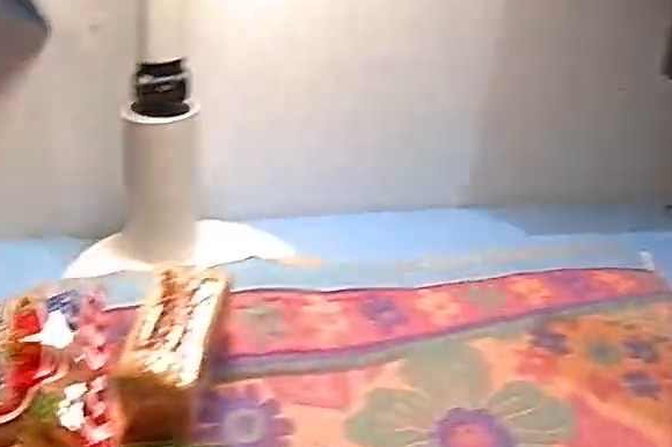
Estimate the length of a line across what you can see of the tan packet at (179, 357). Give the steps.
True span ≈ 4.2 cm
Endpoints: (122, 342), (212, 366)
Span in the image = √((212 - 122)² + (366 - 342)²) = 93 px
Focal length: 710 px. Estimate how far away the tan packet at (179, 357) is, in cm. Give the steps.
Distance from the camera = focal length · true span / span in the image = 710 · 4.2 / 93 = 32.1 cm
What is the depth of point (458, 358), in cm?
40.5
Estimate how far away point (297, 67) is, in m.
0.486
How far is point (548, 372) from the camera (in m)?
0.405
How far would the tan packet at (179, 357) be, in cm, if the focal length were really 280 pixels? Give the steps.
Distance from the camera = focal length · true span / span in the image = 280 · 4.2 / 93 = 12.6 cm
